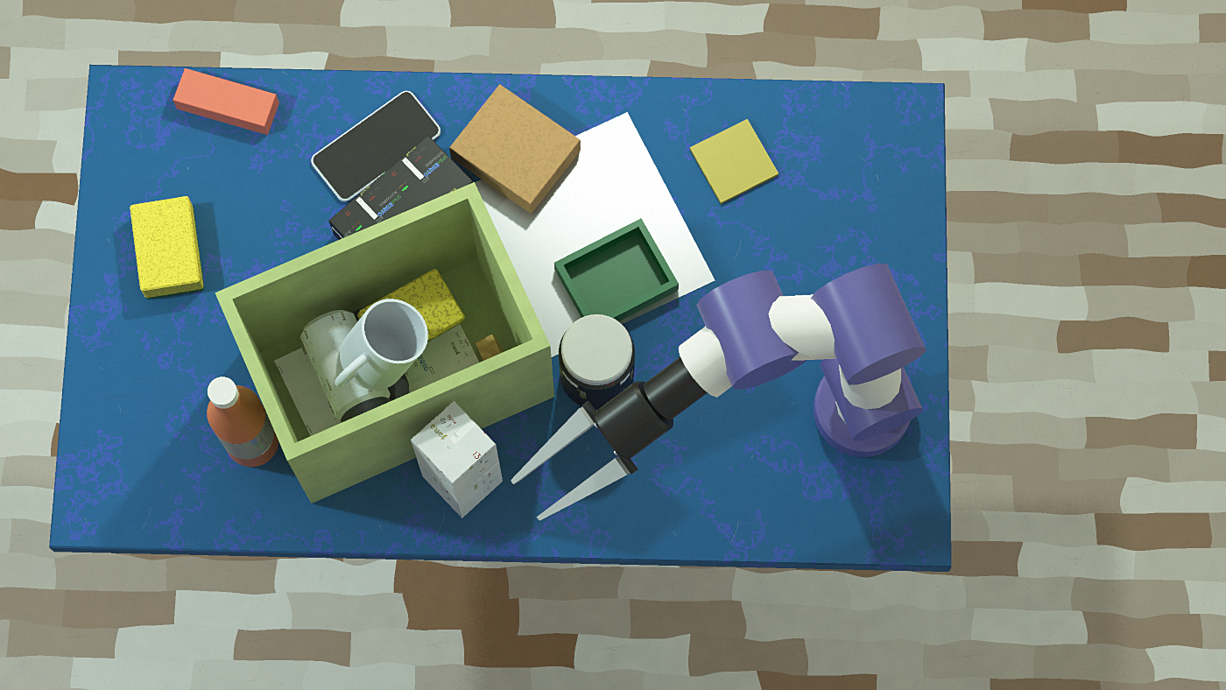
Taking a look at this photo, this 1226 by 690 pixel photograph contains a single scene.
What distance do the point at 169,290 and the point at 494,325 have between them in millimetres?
373

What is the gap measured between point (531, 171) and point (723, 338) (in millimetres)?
504

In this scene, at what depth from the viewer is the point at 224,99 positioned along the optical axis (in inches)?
113.68

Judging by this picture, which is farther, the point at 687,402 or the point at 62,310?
the point at 62,310

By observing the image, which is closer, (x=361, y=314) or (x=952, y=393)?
(x=361, y=314)

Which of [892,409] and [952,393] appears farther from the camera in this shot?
[952,393]

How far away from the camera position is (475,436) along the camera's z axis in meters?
2.622

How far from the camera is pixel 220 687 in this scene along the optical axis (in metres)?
3.664

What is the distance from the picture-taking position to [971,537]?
12.228ft

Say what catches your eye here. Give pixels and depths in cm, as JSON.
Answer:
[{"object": "mug", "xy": [382, 345], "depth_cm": 273.1}, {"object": "sponge", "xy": [166, 248], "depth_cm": 283.1}]

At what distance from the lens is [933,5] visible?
395.6 cm

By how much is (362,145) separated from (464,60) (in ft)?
3.467

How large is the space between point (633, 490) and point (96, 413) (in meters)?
0.617

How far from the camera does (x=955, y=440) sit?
3.767 meters

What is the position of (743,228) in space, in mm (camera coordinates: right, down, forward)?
(152, -135, 2879)

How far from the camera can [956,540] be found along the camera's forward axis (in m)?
3.726

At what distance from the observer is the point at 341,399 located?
2.710 m

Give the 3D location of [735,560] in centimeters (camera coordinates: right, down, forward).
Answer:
(13.7, 24.2, 277.5)
